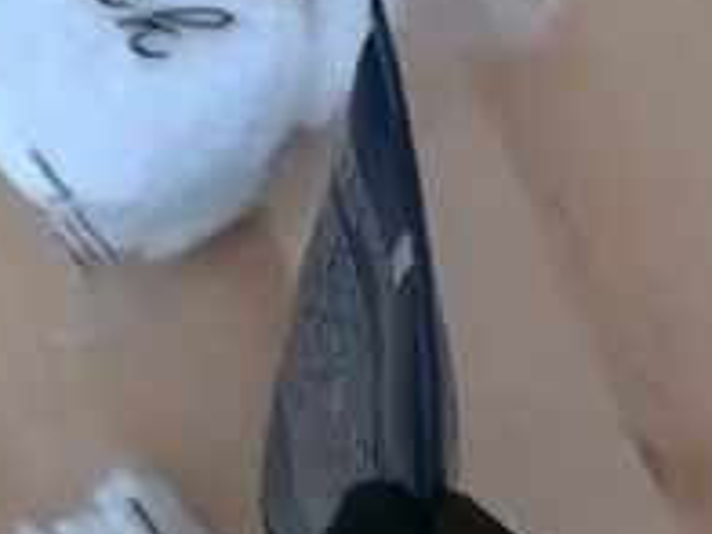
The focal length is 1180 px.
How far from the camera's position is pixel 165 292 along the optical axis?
0.22 m

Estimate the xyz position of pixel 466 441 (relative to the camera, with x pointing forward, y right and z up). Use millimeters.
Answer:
(221, 21, -33)

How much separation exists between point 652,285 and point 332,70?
0.240 feet

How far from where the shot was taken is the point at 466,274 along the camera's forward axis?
224mm

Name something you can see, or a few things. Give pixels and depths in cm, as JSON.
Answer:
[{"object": "thin dark blue sachet", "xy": [354, 339], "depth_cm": 11.7}]

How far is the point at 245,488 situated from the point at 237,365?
23 millimetres

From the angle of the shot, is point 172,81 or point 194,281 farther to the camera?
point 194,281

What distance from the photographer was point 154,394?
22.1cm

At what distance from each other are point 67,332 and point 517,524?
0.304ft

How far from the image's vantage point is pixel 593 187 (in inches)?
8.87

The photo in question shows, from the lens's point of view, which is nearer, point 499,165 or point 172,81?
point 172,81

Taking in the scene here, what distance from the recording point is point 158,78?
0.20m

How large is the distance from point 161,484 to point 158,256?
0.137ft

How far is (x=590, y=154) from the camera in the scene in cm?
22.6

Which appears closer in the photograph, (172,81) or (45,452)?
(172,81)

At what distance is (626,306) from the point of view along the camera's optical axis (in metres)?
0.22

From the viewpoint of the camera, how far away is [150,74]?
0.647 ft

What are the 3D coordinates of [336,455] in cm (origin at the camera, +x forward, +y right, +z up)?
(12.5, -0.2, -2.0)
